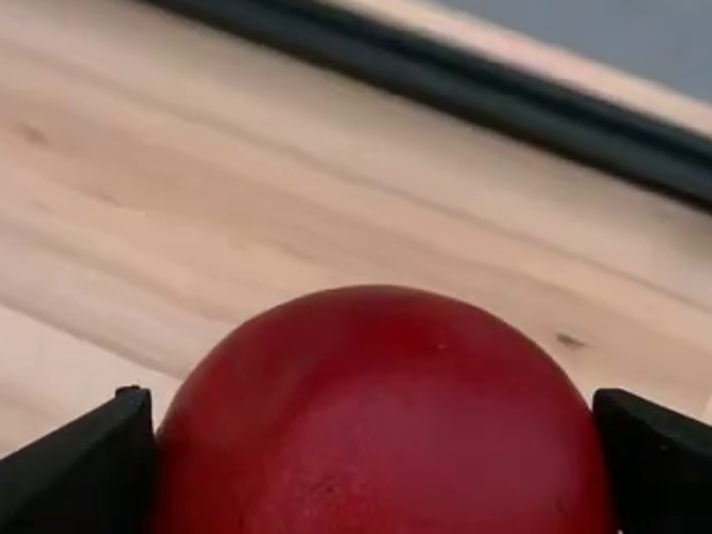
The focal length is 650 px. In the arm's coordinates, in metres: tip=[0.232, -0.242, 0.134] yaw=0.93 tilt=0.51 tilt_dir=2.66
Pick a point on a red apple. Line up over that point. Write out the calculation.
Red apple: pixel (377, 480)
Going straight down, the gripper lands at: (380, 412)
Offset right in the image ≈ 0.000 m
Offset up in the image ≈ -0.008 m
Image right, in the arm's axes = (cos(yaw), sin(yaw)) = (cos(0.93), sin(0.93)) = (0.598, 0.802)
Image up, in the arm's axes = (-sin(yaw), cos(yaw)) = (-0.802, 0.598)
Move = offset right × image right + offset up × image up = 0.000 × (0.598, 0.802) + (-0.008) × (-0.802, 0.598) = (0.006, -0.005) m
New position = tip + move = (0.232, -0.242) + (0.006, -0.005) = (0.238, -0.247) m
Length of the move = √(0.006² + (-0.005)²) = 0.008 m
Lined up already (within 0.02 m)? 0.008 < 0.02, so yes
